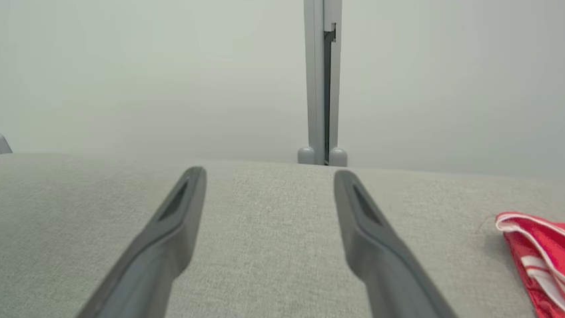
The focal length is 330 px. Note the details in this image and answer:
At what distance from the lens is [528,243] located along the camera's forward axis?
0.254 metres

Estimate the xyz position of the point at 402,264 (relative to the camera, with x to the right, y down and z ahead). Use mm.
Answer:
(27, 23, 72)

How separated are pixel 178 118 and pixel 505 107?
0.681m

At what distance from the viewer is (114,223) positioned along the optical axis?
0.340m

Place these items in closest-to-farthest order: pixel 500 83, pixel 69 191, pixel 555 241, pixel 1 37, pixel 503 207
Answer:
pixel 555 241, pixel 503 207, pixel 69 191, pixel 500 83, pixel 1 37

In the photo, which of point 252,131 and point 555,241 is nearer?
point 555,241

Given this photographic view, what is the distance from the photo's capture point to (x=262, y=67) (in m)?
0.668

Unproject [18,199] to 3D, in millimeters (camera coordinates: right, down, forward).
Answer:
(-341, 52, 402)

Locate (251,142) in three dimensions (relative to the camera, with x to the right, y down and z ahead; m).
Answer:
(-0.073, -0.040, 0.762)

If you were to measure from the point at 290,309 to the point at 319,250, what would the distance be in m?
0.065

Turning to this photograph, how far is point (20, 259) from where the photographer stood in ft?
0.982

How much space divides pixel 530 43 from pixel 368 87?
0.266 m

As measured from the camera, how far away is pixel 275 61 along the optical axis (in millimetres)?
656

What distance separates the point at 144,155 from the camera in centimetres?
85.9

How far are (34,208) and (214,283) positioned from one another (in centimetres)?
27.3

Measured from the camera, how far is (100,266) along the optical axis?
0.286 m

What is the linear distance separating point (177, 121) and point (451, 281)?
0.681 meters

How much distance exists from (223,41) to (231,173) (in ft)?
1.135

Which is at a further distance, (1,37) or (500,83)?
(1,37)

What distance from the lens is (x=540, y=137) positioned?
0.599 metres

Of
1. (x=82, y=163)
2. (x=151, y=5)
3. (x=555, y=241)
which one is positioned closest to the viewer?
(x=555, y=241)

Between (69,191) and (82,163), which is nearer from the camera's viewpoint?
(69,191)

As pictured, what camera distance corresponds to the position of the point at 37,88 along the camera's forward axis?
840mm
